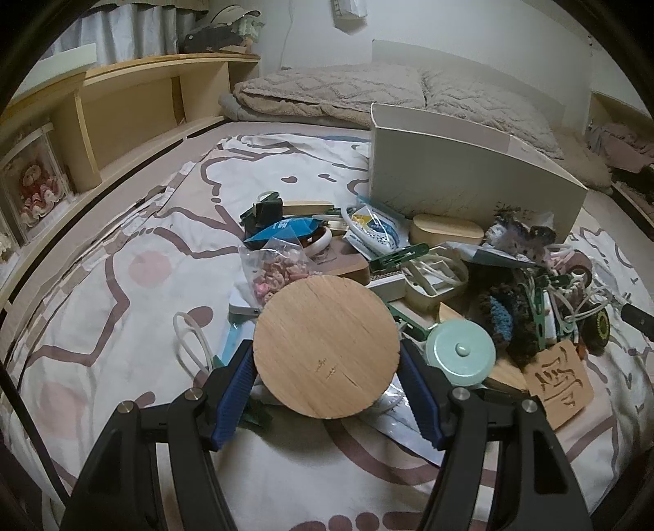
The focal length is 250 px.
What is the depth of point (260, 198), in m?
0.307
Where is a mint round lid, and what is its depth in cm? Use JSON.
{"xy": [460, 347], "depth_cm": 13.5}
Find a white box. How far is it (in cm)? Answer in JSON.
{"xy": [432, 163], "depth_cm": 21.3}
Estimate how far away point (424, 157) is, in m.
0.211
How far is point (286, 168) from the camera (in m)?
0.395
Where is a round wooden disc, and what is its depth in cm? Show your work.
Position in the image: (325, 336)
Edge pixels: (253, 346), (399, 346)
Apparent span = 399 − 253 = 146 px
True span ≈ 6.3 cm
Distance from the camera = focal length × true span ÷ apparent span = 250 × 6.3 ÷ 146 = 10.8 cm
